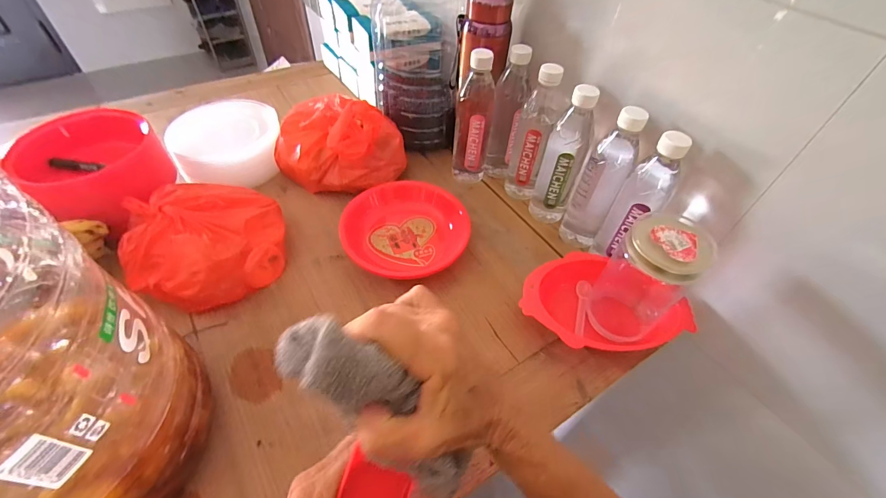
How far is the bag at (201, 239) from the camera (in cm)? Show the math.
Endpoints: (118, 250), (286, 250)
Real size ≈ 23.7 cm
Apparent size = 286 − 118 = 168 px
Focal length ≈ 390 px
Distance = focal length × real size / apparent size = 390 × 23.7 / 168 = 55.0 cm
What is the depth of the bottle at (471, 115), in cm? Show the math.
Endpoints: (480, 48), (468, 182)
Real size ≈ 22.3 cm
Apparent size = √((480 − 468)² + (182 − 48)²) = 135 px
Distance = focal length × real size / apparent size = 390 × 22.3 / 135 = 64.4 cm
